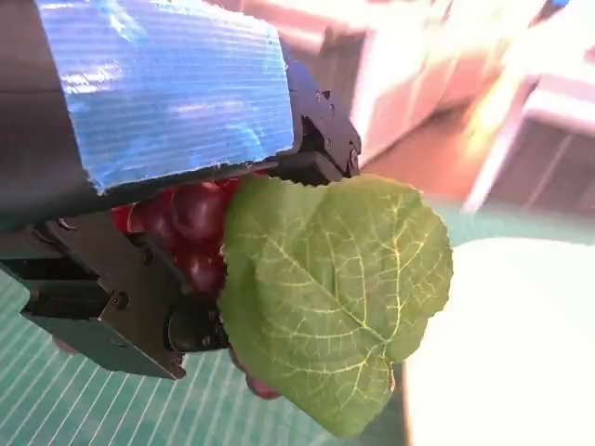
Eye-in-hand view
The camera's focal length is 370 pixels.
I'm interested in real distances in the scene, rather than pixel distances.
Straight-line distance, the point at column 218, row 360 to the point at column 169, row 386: three centimetres.
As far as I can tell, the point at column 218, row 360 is twenty-two centimetres from the camera.
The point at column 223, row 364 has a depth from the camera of twenty-two centimetres.
